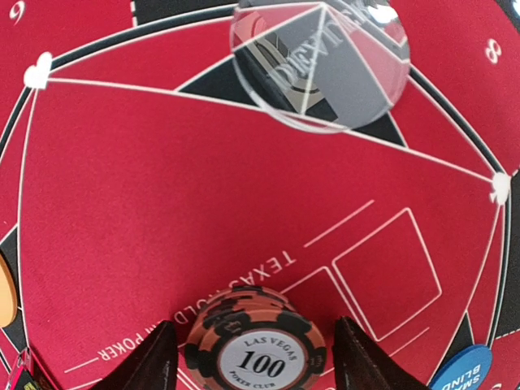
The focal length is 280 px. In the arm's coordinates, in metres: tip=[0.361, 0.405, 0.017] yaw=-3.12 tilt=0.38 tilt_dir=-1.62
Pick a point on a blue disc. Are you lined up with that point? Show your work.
Blue disc: pixel (463, 370)
Spot straight below the gripper: (256, 335)
Gap right in the image ≈ 0.111 m
Gap up in the image ≈ -0.045 m
Image right, in the arm's axes = (cos(yaw), sin(yaw)) = (cos(-3.12), sin(-3.12)) = (-1.000, -0.022)
Image up, in the arm's axes = (-sin(yaw), cos(yaw)) = (0.022, -1.000)
Move = gap right · image right + gap up · image up = 0.111 · (-1.000, -0.022) + (-0.045) · (0.022, -1.000) = (-0.112, 0.043) m
Target = tip + move = (0.361, 0.405) + (-0.112, 0.043) = (0.249, 0.448) m
Distance to move = √((-0.112)² + 0.043²) = 0.120 m
Lined up (within 0.02 m)? 0.120 ≥ 0.02, so no
